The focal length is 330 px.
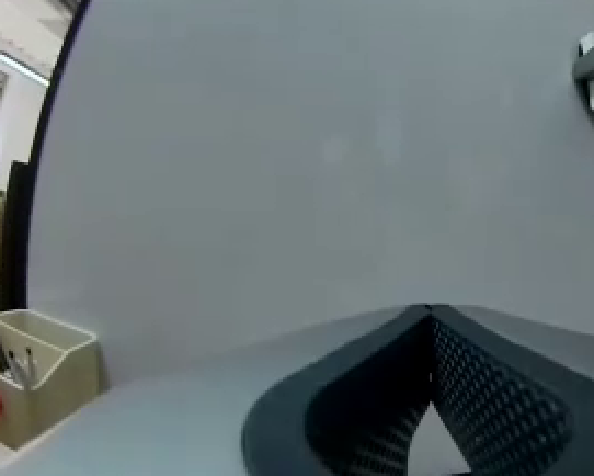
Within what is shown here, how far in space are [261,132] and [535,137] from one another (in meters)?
0.305

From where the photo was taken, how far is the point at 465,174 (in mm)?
306

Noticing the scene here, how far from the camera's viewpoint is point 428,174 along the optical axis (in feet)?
1.023

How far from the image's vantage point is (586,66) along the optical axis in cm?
24.1

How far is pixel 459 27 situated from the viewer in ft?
0.982

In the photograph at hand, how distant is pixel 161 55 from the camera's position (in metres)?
0.356

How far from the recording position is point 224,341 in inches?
13.64

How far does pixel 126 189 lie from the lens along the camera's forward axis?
36.2 centimetres

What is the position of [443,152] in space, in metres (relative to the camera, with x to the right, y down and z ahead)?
(0.147, -0.085, 0.308)

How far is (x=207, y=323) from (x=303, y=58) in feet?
0.936

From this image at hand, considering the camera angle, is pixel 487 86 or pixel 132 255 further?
pixel 132 255

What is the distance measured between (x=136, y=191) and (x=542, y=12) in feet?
1.771

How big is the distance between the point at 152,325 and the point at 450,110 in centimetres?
37.9

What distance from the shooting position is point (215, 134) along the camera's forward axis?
0.345 meters

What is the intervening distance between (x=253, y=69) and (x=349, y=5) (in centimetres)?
13.4

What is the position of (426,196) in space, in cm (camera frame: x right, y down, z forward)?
(12.6, -3.8, 31.3)

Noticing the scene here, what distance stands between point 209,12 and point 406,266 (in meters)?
0.361

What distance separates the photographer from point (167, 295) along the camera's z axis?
1.161 feet

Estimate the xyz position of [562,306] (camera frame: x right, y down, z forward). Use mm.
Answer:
(277, 95, 294)
